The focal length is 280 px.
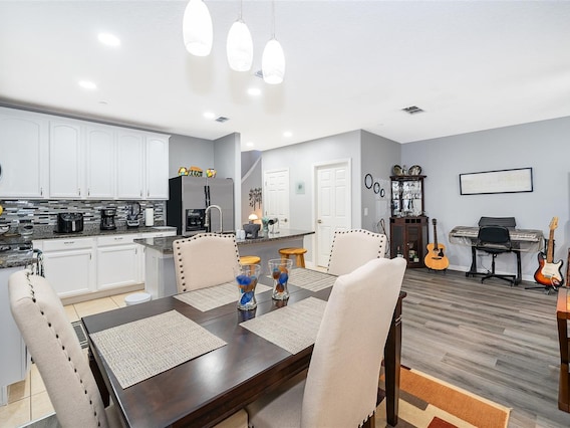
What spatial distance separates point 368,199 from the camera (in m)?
5.16

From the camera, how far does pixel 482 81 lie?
300 centimetres

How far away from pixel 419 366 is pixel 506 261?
374cm

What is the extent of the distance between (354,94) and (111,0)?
2.49 m

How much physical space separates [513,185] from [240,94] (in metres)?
4.67

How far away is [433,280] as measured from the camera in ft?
15.1

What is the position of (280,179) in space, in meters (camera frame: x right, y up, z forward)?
(-0.09, 0.79, 6.48)

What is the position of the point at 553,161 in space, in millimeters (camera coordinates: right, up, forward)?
(4235, 830, 4266)

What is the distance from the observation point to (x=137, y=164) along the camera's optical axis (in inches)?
180

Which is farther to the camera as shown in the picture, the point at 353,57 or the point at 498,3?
the point at 353,57

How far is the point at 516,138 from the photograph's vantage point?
15.1 feet

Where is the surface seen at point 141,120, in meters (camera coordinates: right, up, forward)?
(-2.17, 1.43, 4.41)

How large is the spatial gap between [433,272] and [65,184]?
6045mm

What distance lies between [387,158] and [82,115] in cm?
521

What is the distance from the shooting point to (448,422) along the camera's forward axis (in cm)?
166

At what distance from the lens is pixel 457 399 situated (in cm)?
183

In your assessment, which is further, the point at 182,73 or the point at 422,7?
the point at 182,73

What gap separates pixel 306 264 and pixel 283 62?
191 inches

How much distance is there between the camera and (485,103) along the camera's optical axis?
3.67m

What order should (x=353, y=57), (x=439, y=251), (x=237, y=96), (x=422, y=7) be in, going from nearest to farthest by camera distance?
(x=422, y=7) < (x=353, y=57) < (x=237, y=96) < (x=439, y=251)

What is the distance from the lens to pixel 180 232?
474 centimetres

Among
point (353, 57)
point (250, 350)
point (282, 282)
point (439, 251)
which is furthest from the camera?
point (439, 251)

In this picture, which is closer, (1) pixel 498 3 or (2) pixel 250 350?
(2) pixel 250 350
